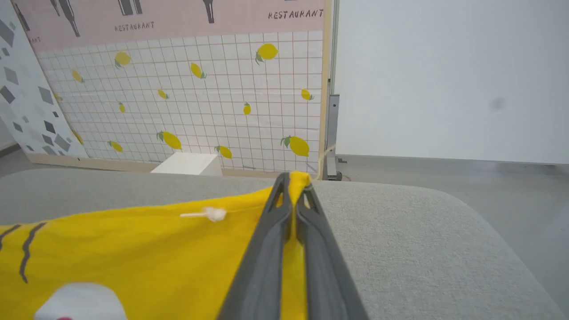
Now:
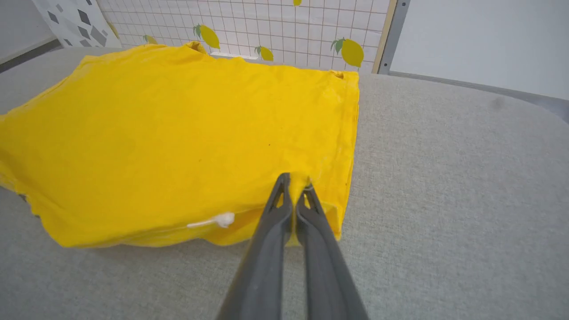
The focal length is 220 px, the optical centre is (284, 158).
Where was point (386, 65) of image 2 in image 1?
[331, 150]
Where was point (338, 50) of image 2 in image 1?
[287, 145]
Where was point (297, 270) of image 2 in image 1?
out of view
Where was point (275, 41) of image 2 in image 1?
[232, 141]
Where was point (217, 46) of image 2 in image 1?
[179, 147]
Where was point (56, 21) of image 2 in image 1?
[20, 130]
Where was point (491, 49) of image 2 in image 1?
[411, 130]
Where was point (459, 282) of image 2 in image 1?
out of view
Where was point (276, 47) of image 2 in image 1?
[233, 146]
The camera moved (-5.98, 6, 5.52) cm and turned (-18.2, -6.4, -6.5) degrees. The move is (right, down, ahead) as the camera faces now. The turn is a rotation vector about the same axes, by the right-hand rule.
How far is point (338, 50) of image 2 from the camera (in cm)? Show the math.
Same point in image 1: (287, 145)
Lens distortion: small
Corrected for the turn = (287, 145) rotated by (18.2, 6.4, 6.5) degrees = (319, 73)
Parallax in y = 73 - 50 = 23 px
Pixels from centre = 73 - 158 = -85 px
Depth = (focal length · move down - pixels from centre · move ahead) / parallax = (220 · 6 - (-85) · 5.52) / 23 = (1320 - (-469.2)) / 23 = 1789.2 / 23 = 77.8 cm
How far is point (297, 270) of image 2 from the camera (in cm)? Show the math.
Same point in image 1: out of view, so can't triangulate
Depth by eye ≈ 14.6 cm
